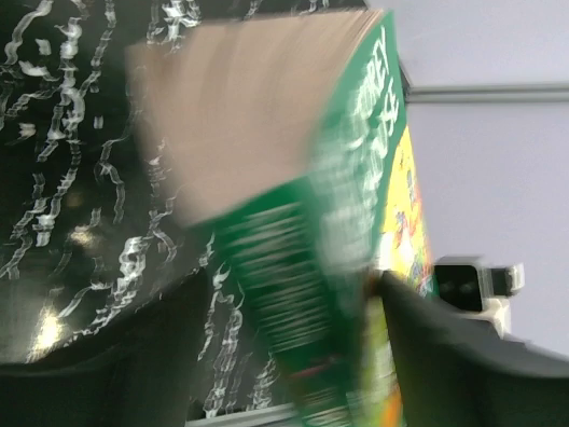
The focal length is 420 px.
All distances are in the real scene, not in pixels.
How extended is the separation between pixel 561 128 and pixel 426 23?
13.22 inches

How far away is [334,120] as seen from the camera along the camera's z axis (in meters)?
0.110

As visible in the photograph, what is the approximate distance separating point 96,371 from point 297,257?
5.1cm

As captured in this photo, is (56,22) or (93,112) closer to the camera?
(56,22)

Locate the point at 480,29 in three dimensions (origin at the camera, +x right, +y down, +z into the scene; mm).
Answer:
(341, -321, 722)

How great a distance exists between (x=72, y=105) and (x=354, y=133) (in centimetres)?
31.8

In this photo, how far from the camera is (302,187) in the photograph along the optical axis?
9.8cm

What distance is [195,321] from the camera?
0.130m

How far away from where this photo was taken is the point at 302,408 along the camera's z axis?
0.395 ft

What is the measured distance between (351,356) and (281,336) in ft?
0.076

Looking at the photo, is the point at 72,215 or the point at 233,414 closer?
the point at 72,215

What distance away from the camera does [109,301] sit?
0.411 meters

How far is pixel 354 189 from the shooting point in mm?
123

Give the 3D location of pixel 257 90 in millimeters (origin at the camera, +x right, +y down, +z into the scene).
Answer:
(-7, -30, 104)

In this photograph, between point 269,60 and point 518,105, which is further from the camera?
point 518,105

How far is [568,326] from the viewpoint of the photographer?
0.697 meters

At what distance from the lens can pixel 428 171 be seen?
2.971ft

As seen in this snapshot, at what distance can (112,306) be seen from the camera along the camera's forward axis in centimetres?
41.4

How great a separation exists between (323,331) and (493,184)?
2.717 feet

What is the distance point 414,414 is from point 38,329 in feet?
1.160

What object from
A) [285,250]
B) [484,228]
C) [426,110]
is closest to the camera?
[285,250]

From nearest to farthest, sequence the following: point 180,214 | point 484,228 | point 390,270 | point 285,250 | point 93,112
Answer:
point 285,250 → point 390,270 → point 93,112 → point 180,214 → point 484,228

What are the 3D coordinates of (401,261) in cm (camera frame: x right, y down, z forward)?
(4.8, 2.0, 17.1)
